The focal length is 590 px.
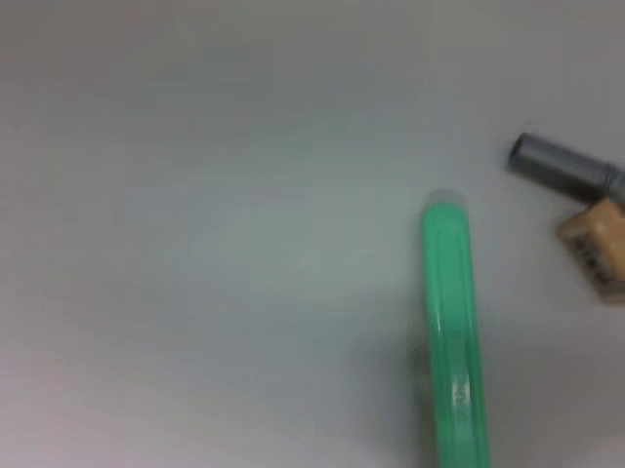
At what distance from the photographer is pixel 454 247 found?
0.187 m

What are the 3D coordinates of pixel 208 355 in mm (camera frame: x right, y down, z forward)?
(-37, 40, 196)

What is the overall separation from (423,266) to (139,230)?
0.098 meters

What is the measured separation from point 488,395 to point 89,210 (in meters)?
0.149

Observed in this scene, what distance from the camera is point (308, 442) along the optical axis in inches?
7.60

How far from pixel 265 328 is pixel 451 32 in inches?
5.02

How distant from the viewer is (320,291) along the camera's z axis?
0.662 ft

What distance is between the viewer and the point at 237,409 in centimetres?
19.4

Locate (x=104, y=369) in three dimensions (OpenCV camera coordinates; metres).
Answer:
(-0.070, 0.044, 0.194)

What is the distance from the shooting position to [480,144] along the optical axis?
0.213 metres

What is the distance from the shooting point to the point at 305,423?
194 mm

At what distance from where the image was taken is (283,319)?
0.200 m

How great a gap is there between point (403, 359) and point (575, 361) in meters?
0.058

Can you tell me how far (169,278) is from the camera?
0.200 m

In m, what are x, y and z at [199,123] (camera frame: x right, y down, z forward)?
(-0.042, -0.040, 0.210)

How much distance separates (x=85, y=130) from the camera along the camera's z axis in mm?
209

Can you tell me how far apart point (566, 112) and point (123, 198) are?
16.1cm

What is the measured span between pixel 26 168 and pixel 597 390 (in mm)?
208
